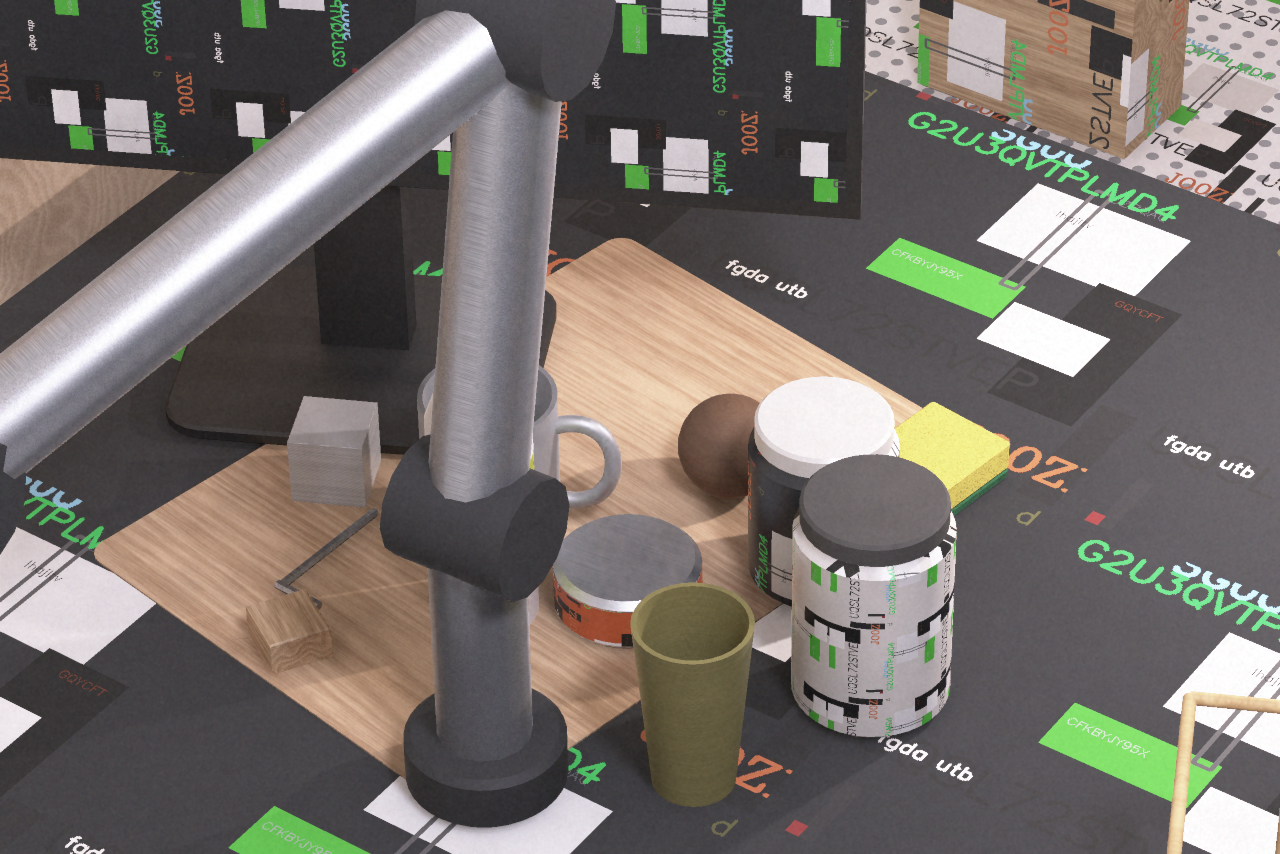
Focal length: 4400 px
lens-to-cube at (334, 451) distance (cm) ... 257
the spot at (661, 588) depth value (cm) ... 236
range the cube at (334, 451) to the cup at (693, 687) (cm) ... 34
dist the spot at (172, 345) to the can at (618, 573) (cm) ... 45
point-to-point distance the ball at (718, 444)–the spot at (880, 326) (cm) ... 21
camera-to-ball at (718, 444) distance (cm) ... 255
